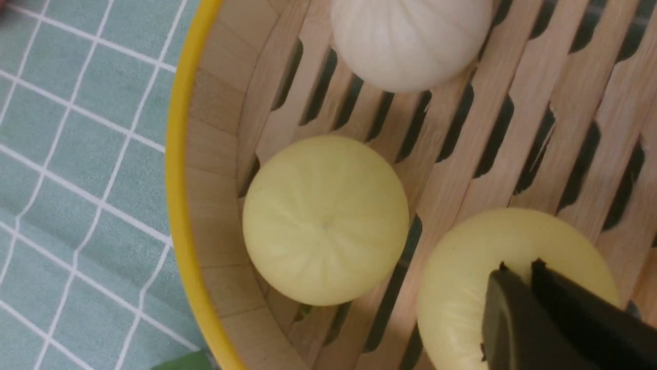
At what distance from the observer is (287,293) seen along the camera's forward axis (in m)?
0.151

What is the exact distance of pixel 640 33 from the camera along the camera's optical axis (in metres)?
0.152

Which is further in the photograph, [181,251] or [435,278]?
[181,251]

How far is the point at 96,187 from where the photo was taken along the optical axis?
0.858 ft

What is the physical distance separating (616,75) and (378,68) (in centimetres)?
7.7

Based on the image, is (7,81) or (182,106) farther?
(7,81)

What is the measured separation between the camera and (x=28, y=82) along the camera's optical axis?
29.1 centimetres

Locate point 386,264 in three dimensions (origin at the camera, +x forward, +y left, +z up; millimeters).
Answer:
(148, -15, -22)

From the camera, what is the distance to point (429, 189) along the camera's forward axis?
169 millimetres

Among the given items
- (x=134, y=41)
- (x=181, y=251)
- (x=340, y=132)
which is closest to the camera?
(x=181, y=251)

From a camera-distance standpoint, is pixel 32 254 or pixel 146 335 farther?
pixel 32 254

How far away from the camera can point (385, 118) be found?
17.8 centimetres

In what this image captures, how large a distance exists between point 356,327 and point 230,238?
5.8cm

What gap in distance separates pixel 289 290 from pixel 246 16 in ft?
0.332

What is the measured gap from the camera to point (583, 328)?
0.086m

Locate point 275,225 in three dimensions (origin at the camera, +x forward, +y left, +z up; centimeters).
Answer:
(14.7, 2.0, -1.0)

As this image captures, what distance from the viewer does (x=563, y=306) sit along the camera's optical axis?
0.092 meters

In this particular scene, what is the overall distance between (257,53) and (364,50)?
5.8 centimetres

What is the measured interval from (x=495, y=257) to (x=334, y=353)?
77 millimetres

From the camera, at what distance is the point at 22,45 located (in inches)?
11.67

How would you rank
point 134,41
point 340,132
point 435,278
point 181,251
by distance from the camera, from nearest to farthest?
point 435,278 → point 181,251 → point 340,132 → point 134,41

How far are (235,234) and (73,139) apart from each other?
15.6 centimetres

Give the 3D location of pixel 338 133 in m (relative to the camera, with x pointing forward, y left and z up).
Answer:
(0.181, 0.000, 0.023)
